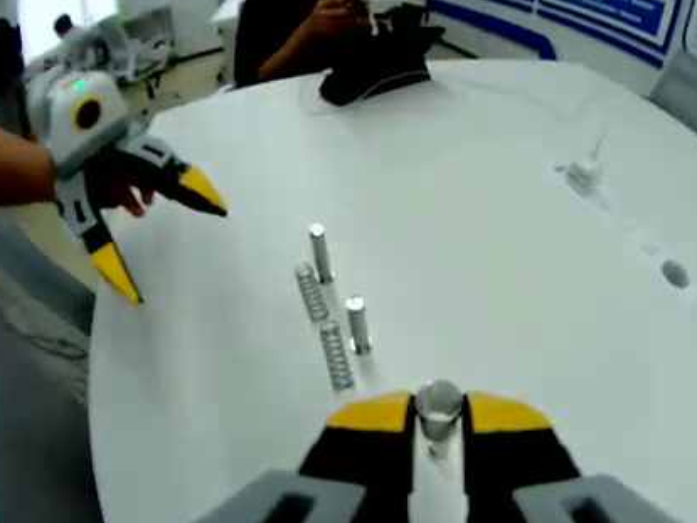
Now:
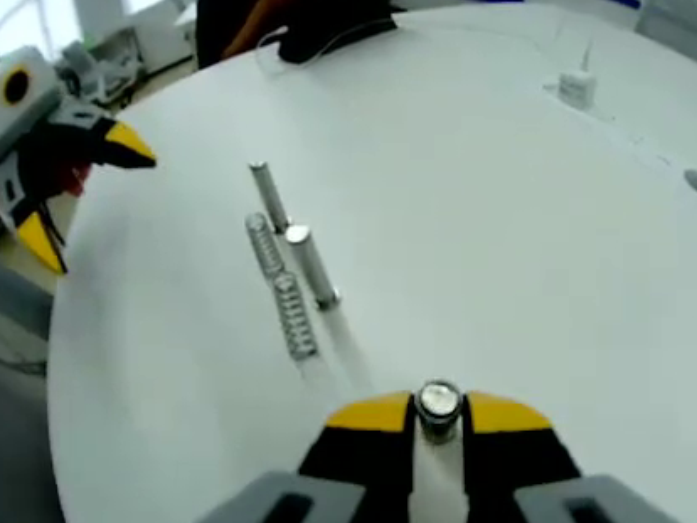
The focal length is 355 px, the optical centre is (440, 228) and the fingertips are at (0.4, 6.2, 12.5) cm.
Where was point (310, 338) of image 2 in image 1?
[348, 374]
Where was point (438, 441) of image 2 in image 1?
[438, 441]
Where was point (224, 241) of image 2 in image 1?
[270, 275]
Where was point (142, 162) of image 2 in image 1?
[212, 209]
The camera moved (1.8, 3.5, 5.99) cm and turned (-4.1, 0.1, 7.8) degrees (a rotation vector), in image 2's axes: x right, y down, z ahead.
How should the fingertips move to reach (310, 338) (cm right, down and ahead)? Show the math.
In image 1: (348, 374)
Lens distortion: significant, but it mostly cancels in the depth
Without the rotation = (348, 374) rotated by (4.1, -0.1, -7.8) degrees = (368, 356)
Shift in x = 368 − 310 = 58 px
Pixels from centre = 368 − 440 = -72 px
Depth = (focal length × move right − pixels from centre × move ahead) / shift = (355 × 1.8 − (-72) × 5.99) / 58 = (639 − (-431.28)) / 58 = 1070.28 / 58 = 18.5 cm
Right of the camera ≈ -7.3 cm
Down from the camera ≈ 6.2 cm
Offset = (right, down, depth) − fingertips = (-7.3, 6.2, 18.5) − (0.4, 6.2, 12.5) = (-7.7, 0.0, 6.0) cm
Between the fingers? no
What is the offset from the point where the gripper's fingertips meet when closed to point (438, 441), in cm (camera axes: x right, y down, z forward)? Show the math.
In image 1: (438, 441)
Lens distortion: too large to triangulate
Depth by eye ≈ 13.6 cm
Right of the camera ≈ -0.1 cm
Down from the camera ≈ 9.4 cm
Offset = (right, down, depth) − fingertips = (-0.1, 9.4, 13.6) − (0.4, 6.2, 12.5) = (-0.5, 3.2, 1.1) cm
Between the fingers? no
